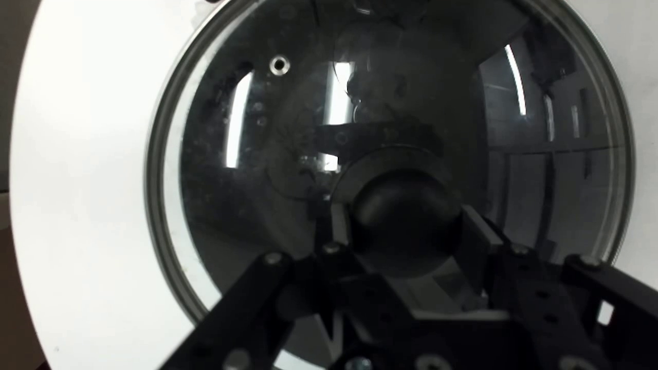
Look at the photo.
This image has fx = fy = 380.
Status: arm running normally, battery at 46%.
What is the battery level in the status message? 46%
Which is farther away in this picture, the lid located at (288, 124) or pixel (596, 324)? the lid located at (288, 124)
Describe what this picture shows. A black robot gripper is over the dark knob of a round glass lid with a metal rim, which is on a white surface.
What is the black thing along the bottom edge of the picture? A robot gripper
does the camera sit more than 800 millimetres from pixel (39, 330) no
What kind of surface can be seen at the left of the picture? A white surface with a curved edge
